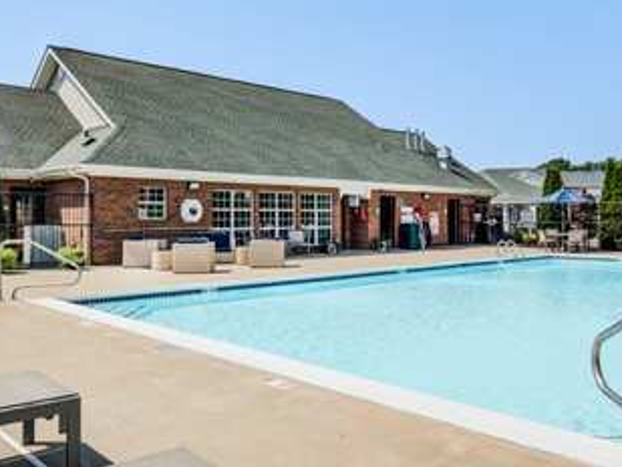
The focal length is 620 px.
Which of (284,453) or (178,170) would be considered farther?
(178,170)

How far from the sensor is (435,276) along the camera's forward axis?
1708cm

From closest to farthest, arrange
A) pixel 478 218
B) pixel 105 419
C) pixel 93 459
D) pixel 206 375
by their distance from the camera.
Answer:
pixel 93 459, pixel 105 419, pixel 206 375, pixel 478 218

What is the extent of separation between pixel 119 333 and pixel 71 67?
1649 cm

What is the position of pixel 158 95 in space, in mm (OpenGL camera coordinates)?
(-5672, 5112, -22358)

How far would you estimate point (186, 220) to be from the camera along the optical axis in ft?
60.8

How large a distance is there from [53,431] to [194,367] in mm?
1697

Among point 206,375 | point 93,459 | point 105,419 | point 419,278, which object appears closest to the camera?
point 93,459

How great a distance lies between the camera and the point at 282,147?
2313 centimetres

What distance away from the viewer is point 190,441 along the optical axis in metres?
3.97

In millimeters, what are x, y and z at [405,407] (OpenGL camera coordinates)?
(717, -1328, -4830)

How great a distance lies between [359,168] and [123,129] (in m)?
9.80

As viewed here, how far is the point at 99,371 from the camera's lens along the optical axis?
18.5 feet

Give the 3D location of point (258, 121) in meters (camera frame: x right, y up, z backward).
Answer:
(-2.14, 4.54, -24.67)

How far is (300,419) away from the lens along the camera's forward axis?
14.7ft

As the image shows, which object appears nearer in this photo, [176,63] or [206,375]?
[206,375]

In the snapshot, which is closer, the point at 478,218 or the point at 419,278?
the point at 419,278

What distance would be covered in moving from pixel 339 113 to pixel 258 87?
4.49m

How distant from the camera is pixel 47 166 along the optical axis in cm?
1766

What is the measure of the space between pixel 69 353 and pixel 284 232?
15148 mm

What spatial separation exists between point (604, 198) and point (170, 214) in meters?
17.6

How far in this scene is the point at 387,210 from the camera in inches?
1012

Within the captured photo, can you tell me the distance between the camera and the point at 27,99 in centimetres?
2131
